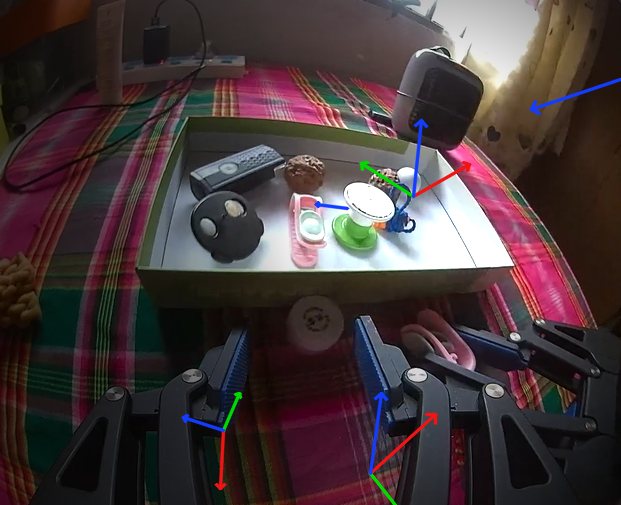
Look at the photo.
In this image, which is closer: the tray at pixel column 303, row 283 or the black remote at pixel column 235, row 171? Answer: The tray.
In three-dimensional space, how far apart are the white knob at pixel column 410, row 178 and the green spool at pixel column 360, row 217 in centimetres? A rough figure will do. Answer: About 9 centimetres.
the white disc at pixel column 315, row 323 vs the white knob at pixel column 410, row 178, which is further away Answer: The white knob.
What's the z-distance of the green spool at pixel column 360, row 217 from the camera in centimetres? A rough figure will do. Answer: About 16 centimetres.
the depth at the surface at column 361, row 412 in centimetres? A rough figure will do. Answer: About 12 centimetres.
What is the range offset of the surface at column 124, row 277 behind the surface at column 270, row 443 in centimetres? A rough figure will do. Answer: About 3 centimetres.
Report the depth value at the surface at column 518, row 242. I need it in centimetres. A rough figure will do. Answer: About 26 centimetres.
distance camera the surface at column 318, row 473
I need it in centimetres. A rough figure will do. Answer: About 9 centimetres.
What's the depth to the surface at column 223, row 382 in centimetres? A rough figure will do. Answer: About 7 centimetres.
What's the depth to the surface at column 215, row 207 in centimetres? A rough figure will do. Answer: About 14 centimetres.
